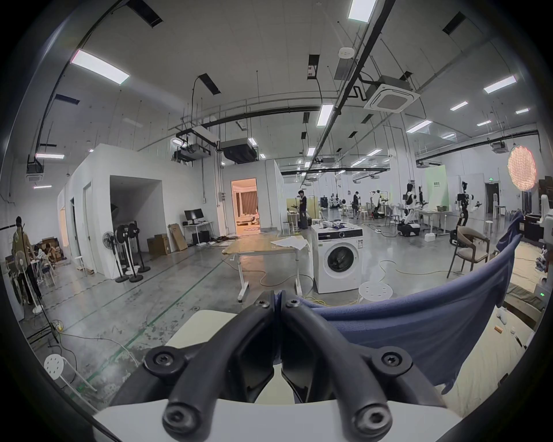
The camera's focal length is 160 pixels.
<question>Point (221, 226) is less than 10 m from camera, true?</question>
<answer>Yes</answer>
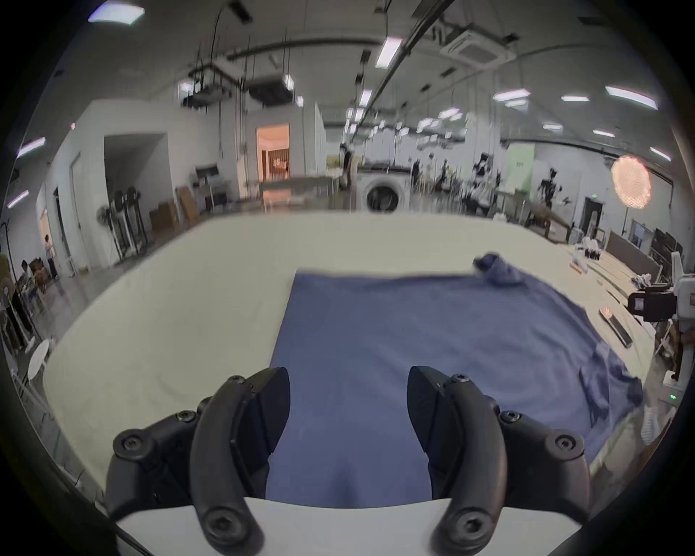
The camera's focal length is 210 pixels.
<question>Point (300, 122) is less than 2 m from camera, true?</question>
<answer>No</answer>
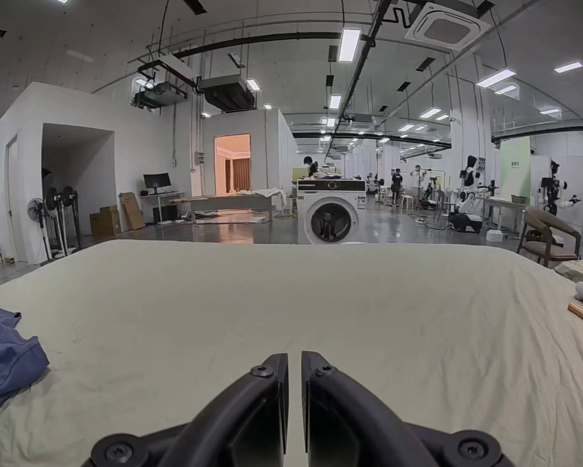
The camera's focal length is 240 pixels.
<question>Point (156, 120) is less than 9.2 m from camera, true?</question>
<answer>Yes</answer>
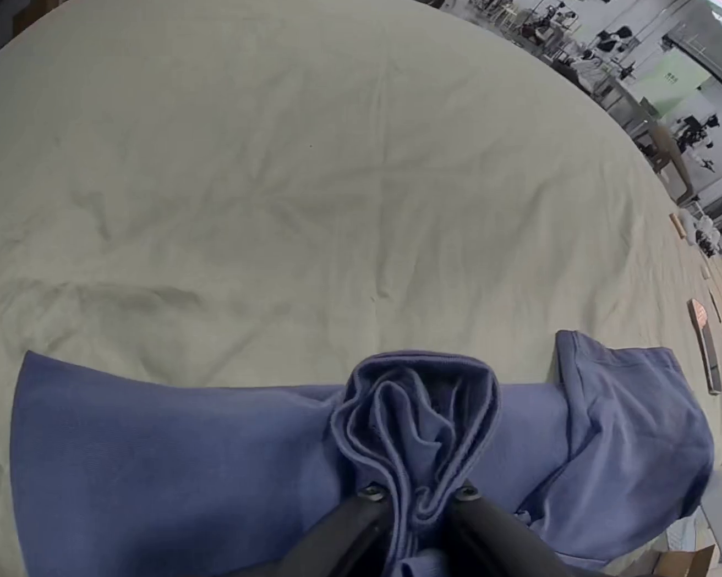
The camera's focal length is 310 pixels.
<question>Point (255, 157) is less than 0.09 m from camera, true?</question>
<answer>No</answer>
